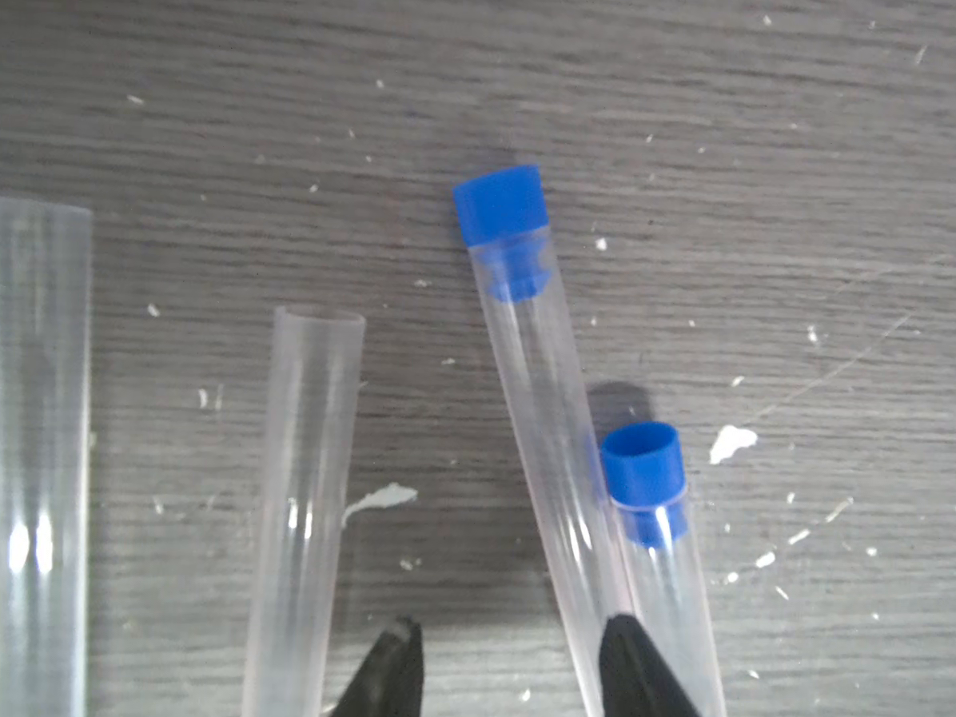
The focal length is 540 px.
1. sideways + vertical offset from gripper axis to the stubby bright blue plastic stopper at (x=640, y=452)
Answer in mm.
Aligning the claw with the stubby bright blue plastic stopper at (x=640, y=452) in the end effector's frame takes 27 mm right and 26 mm up.
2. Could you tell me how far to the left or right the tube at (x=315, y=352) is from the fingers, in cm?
Lining my fingers up with the tube at (x=315, y=352) takes a sideways move of 3.4 cm left.
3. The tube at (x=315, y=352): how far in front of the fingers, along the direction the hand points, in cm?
The remaining forward travel before the fingers are even with the tube at (x=315, y=352) is 2.9 cm.
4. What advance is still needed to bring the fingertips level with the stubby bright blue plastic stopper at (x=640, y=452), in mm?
The forward offset of the stubby bright blue plastic stopper at (x=640, y=452) from the gripper's fingertips along the gripper's axis is 20 mm.
